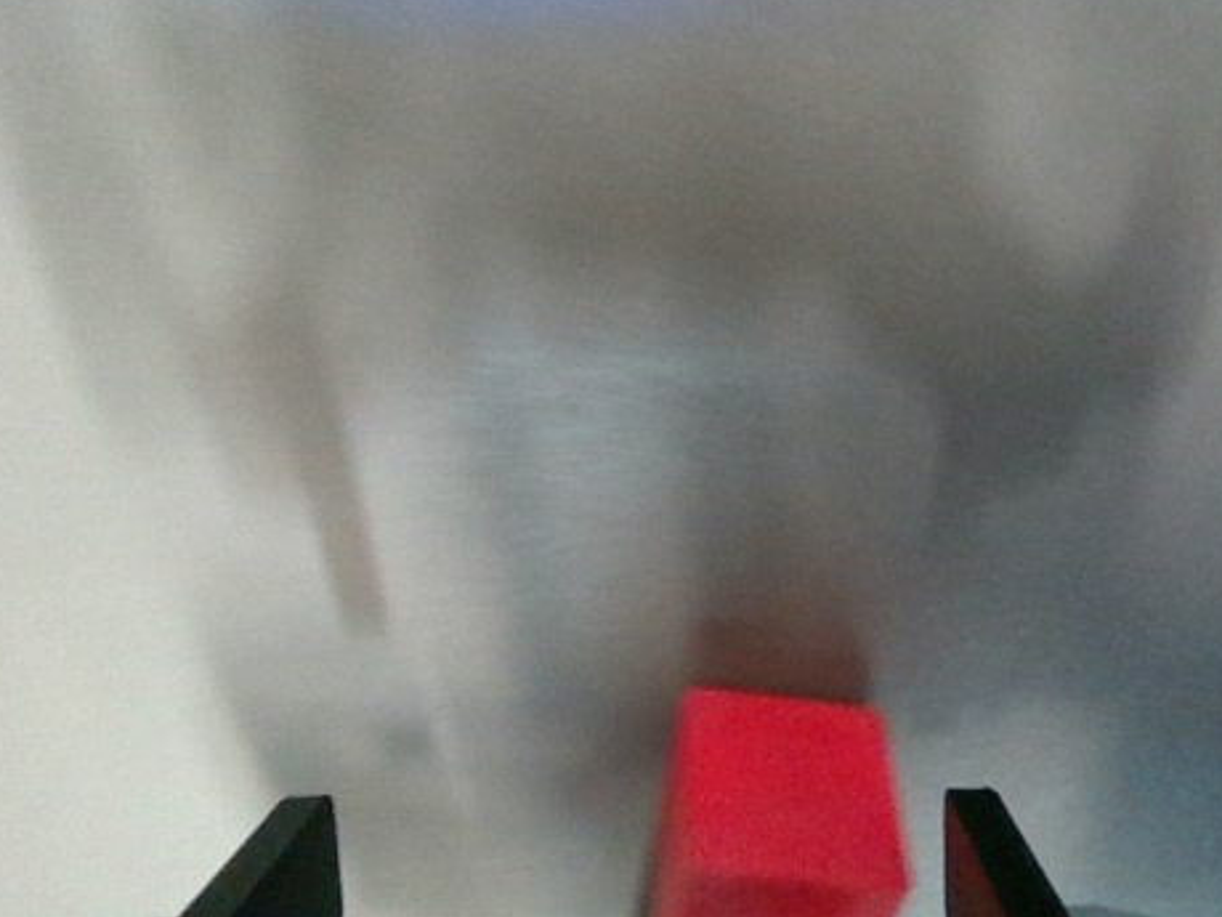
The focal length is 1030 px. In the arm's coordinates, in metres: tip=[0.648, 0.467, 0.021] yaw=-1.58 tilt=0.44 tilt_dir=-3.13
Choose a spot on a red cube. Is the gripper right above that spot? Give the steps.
Red cube: pixel (771, 849)
Going straight down, the gripper lands at: (648, 674)
Gap right in the picture ≈ 0.021 m
Gap up in the picture ≈ -0.004 m
Picture right, in the arm's axes = (cos(yaw), sin(yaw)) = (cos(-1.58), sin(-1.58)) = (-0.009, -1.000)
Picture up, in the arm's axes = (-sin(yaw), cos(yaw)) = (1.000, -0.009)
Move = gap right × picture right + gap up × picture up = 0.021 × (-0.009, -1.000) + (-0.004) × (1.000, -0.009) = (-0.004, -0.021) m
New position = tip + move = (0.648, 0.467) + (-0.004, -0.021) = (0.644, 0.446) m
Distance to move = √((-0.004)² + (-0.021)²) = 0.021 m
Lined up (within 0.02 m)? 0.021 ≥ 0.02, so no
